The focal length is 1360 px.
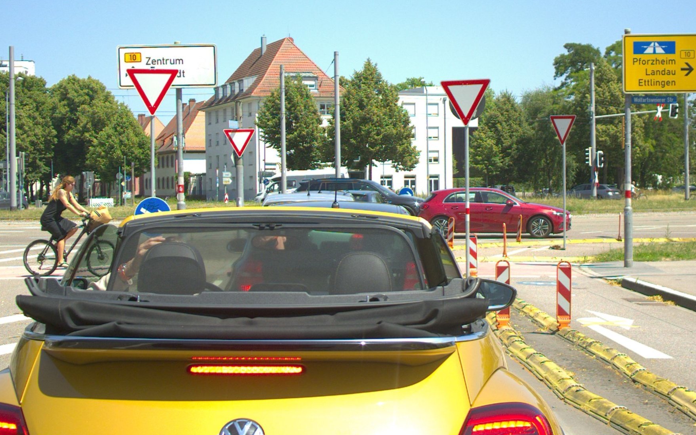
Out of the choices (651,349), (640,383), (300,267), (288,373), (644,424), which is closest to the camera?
(288,373)

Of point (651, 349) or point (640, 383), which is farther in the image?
point (651, 349)

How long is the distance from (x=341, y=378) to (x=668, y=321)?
13.3 meters

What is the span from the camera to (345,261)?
4625 mm

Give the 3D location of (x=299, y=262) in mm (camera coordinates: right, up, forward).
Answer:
(-166, -152, 4643)

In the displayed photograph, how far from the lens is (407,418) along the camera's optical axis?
343 cm

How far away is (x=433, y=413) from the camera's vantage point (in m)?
3.44

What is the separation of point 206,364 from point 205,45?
73.5 ft

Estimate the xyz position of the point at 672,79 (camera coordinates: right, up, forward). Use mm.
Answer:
(6101, 2583, 25563)

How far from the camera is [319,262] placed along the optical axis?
4.66 meters

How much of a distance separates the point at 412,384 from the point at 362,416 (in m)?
0.16

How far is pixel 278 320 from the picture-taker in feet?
12.5

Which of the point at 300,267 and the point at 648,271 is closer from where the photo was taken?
the point at 300,267

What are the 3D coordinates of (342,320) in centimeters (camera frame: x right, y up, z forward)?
(-2, -29, 383)

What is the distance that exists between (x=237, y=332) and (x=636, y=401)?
675 centimetres

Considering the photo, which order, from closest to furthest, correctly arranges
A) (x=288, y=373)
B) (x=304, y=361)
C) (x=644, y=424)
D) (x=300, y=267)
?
(x=288, y=373)
(x=304, y=361)
(x=300, y=267)
(x=644, y=424)

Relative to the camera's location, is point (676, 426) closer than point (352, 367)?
No

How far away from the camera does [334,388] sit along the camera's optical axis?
3.46 m

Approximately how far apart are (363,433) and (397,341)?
35 cm

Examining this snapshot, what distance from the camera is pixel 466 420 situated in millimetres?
3514

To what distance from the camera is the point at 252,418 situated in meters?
3.38

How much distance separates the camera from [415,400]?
3.50m

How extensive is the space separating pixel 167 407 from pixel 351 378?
0.47 meters
